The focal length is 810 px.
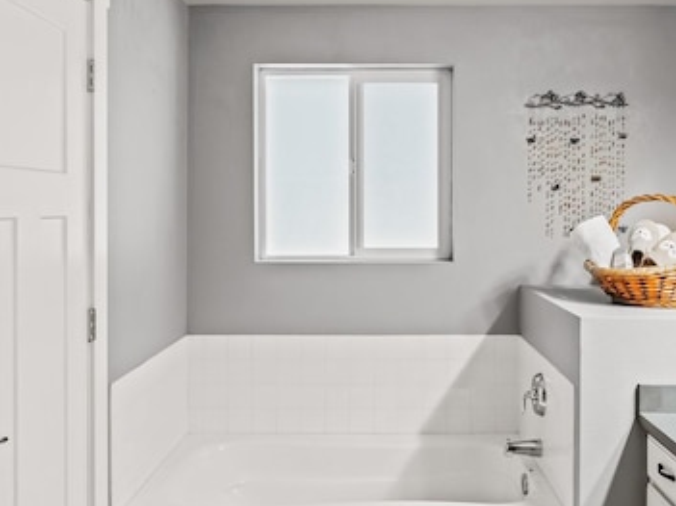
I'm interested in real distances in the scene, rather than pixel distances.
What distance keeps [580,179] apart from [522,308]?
66 cm

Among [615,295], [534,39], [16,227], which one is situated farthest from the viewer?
[534,39]

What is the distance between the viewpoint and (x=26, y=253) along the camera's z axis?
7.42 feet

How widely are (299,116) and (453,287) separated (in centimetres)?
110

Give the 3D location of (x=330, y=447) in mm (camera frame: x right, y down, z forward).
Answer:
(-27, 877, 3731)

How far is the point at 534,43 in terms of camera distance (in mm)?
3673

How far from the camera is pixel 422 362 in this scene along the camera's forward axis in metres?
3.80

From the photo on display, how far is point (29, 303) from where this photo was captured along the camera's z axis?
2290 mm

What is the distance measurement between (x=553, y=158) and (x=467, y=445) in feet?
4.53

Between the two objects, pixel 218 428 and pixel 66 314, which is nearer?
pixel 66 314

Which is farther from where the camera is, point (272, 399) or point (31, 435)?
point (272, 399)

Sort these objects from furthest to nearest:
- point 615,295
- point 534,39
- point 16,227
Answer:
point 534,39, point 615,295, point 16,227

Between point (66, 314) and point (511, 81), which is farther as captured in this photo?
point (511, 81)

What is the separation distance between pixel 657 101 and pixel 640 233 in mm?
983

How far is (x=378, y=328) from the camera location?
3830mm

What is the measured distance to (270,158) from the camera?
3.94 metres

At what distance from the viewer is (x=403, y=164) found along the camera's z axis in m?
3.87

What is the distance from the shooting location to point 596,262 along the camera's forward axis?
10.4 ft

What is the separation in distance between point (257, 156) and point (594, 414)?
79.5 inches

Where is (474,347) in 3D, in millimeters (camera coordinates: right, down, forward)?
(643, 443, 3773)

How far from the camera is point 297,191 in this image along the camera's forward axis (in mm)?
3927

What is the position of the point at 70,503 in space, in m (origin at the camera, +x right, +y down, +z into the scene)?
(-0.79, 0.75, 2.59)

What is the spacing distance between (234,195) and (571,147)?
1588 millimetres
